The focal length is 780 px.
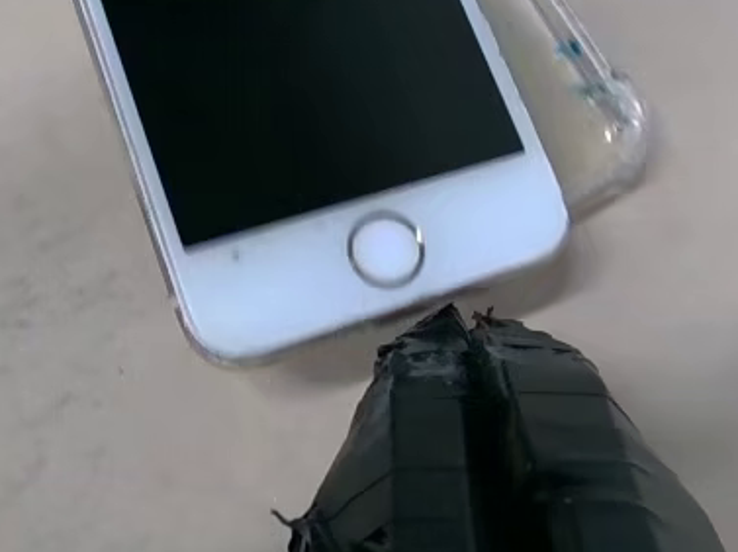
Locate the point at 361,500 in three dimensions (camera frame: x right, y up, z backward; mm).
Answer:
(-1, -19, -65)

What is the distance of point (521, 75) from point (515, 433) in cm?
7.9

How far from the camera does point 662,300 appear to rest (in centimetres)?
12.6

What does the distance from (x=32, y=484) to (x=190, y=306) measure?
0.120ft

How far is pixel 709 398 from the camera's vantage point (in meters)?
0.123

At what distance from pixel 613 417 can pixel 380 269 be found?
4.6 centimetres

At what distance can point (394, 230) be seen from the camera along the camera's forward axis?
11.0cm

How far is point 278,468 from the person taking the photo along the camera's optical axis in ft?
0.380

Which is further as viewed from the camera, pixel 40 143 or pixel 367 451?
pixel 40 143

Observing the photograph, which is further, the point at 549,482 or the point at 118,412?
the point at 118,412

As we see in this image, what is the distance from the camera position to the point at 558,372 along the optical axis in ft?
0.254

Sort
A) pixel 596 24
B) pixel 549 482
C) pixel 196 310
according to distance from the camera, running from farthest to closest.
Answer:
pixel 596 24, pixel 196 310, pixel 549 482

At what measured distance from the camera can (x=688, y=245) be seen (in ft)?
0.420

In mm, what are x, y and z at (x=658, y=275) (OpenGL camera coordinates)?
(48, 0, -126)

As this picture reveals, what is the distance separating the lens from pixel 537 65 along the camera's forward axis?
131 millimetres

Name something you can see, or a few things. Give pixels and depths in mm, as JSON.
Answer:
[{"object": "case", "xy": [560, 63], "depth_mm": 132}]

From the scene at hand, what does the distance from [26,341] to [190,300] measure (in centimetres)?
3.0

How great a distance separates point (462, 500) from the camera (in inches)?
2.43
